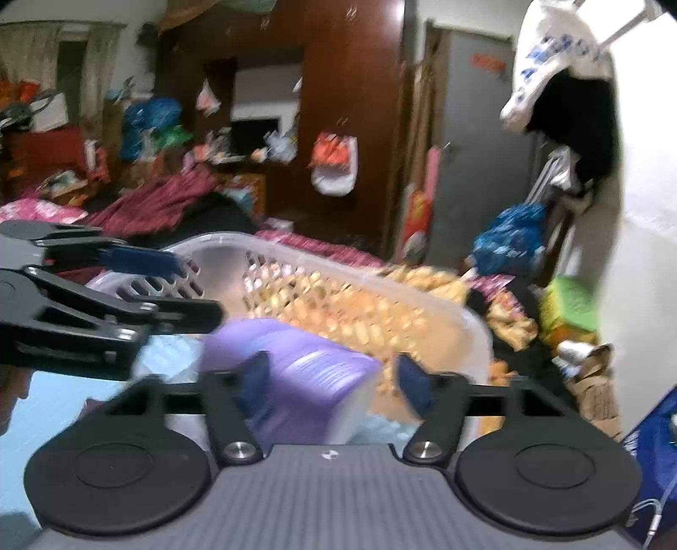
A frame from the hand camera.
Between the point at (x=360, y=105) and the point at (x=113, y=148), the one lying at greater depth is the point at (x=113, y=148).
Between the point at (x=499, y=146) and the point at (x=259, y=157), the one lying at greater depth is the point at (x=259, y=157).
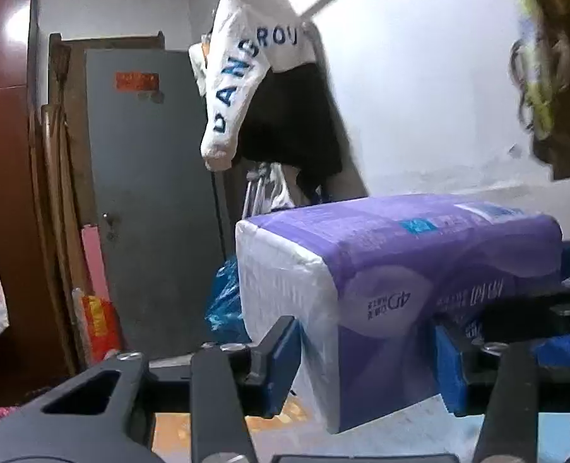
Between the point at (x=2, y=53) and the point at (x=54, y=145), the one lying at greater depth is the point at (x=54, y=145).
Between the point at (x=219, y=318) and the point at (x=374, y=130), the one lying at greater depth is the point at (x=219, y=318).
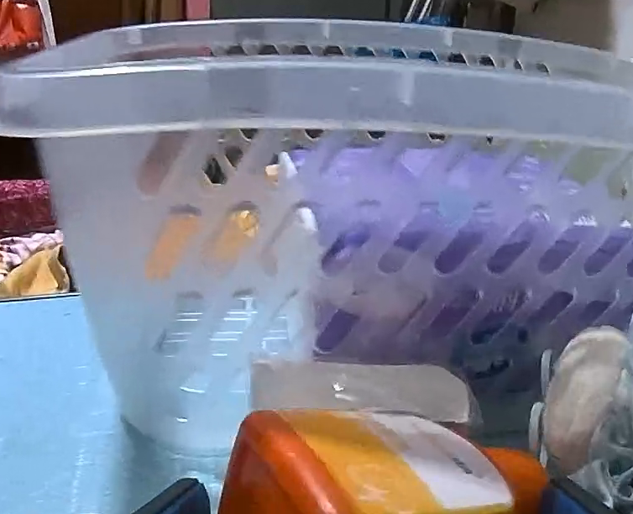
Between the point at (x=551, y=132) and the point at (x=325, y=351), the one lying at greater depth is the point at (x=325, y=351).
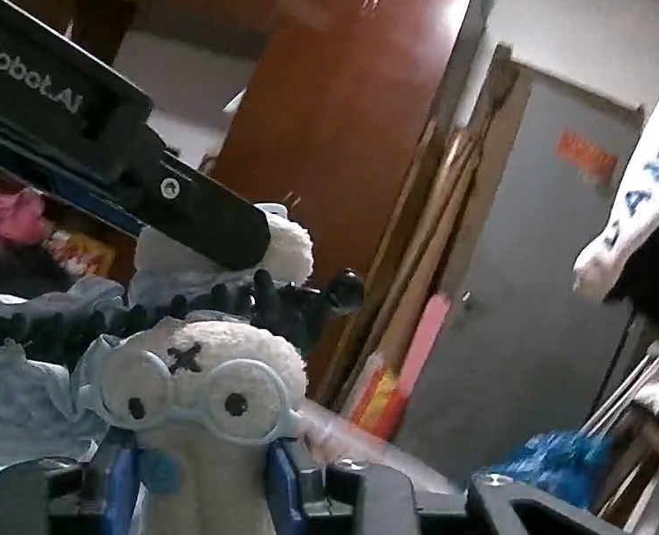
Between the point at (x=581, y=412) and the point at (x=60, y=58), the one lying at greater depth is the point at (x=581, y=412).
